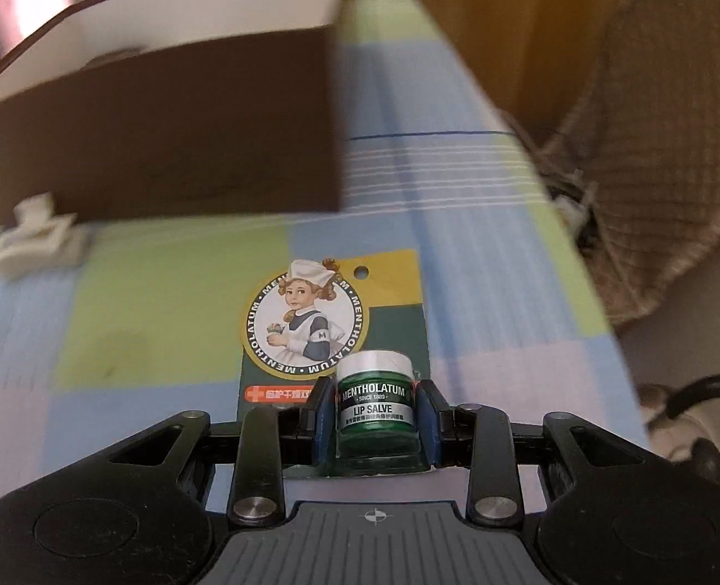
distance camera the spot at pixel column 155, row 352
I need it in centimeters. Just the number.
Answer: 20.3
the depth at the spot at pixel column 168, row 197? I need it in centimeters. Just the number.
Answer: 23.8
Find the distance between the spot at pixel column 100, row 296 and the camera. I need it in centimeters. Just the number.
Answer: 22.5
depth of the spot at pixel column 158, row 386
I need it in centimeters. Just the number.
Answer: 19.2
